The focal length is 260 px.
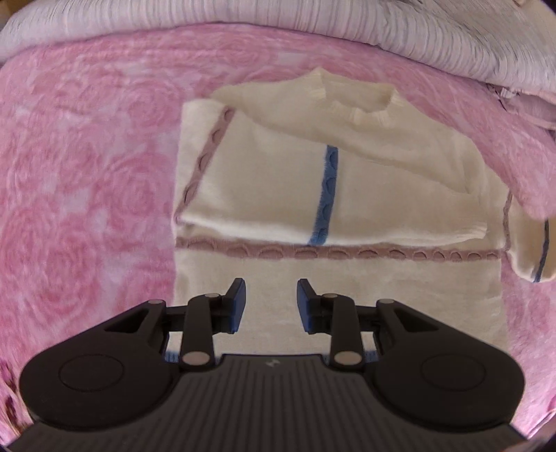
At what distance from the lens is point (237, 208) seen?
0.261 meters

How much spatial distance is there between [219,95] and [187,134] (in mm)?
87

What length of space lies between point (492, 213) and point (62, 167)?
2.244 feet

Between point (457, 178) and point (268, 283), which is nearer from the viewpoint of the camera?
point (268, 283)

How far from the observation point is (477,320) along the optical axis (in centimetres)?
25.4

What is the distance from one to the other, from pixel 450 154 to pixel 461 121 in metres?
0.136

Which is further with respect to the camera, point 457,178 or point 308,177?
point 457,178

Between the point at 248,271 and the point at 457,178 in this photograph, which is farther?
the point at 457,178

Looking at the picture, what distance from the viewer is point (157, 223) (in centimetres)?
26.6

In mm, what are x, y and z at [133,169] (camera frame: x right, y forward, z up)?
(-173, 286, 66)

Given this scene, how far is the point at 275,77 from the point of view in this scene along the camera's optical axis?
364mm

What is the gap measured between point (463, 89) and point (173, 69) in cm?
64.3

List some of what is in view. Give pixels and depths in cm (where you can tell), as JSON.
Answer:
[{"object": "white ribbed cover", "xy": [312, 21], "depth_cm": 38.5}, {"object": "cream sweater", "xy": [399, 194], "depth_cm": 30.2}, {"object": "mauve cable band", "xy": [341, 251]}]

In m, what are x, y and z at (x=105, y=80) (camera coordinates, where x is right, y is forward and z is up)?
(-0.298, 0.341, 0.254)

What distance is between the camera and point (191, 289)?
0.226 metres

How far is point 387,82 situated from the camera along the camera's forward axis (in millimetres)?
398

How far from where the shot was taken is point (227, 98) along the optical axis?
32.7 cm

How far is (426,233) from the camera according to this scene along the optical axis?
11.08 inches
